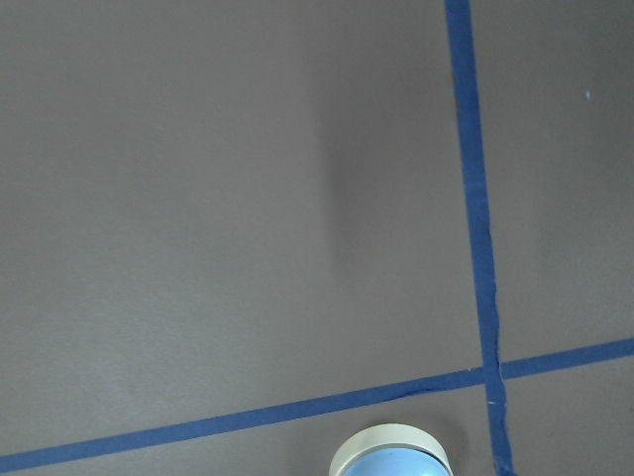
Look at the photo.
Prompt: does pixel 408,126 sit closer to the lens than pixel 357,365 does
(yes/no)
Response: yes

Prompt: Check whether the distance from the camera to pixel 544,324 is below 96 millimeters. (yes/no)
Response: no

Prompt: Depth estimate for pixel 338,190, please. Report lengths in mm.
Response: Close to 207 millimeters.

